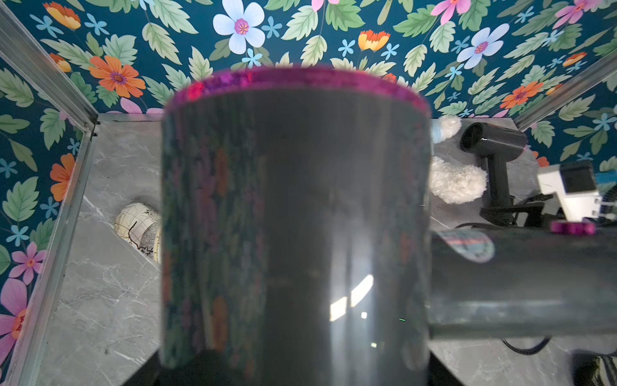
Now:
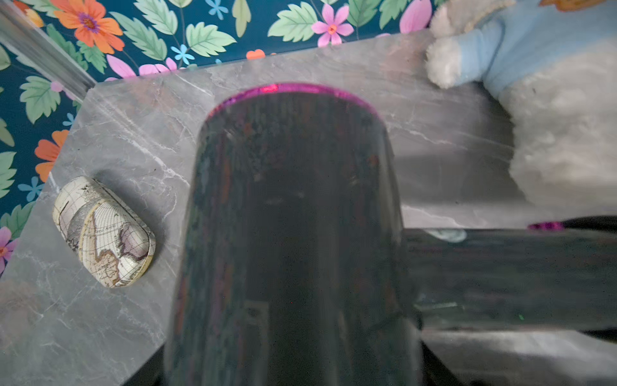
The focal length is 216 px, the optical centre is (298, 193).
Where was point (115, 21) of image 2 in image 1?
[143, 81]
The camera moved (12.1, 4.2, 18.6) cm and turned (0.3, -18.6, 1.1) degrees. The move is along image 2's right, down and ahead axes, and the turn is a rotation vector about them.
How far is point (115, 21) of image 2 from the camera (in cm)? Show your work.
Match in image 1: (143, 81)
Lens distortion: small, but non-square pixels can throw off triangulation
Depth ≈ 33.5 cm
